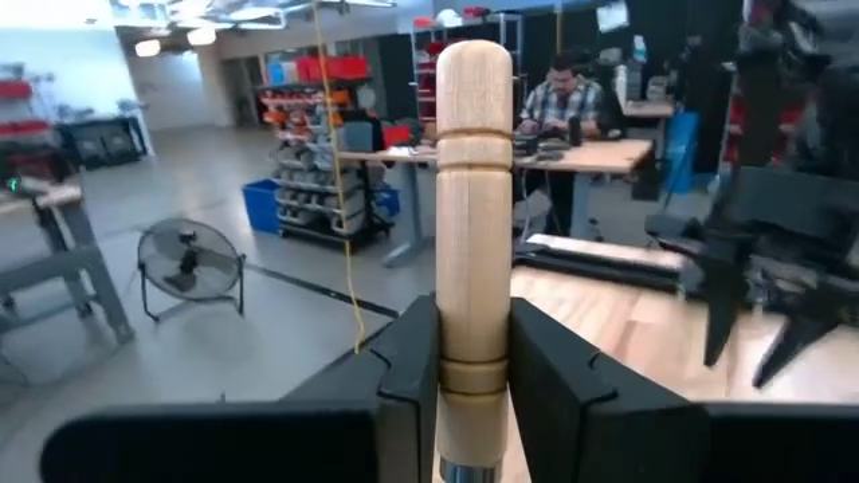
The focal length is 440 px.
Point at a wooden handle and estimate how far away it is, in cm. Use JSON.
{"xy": [475, 66], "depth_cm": 9.3}
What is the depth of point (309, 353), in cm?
223.8
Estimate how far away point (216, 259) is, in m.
2.698
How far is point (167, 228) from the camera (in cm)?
261.8
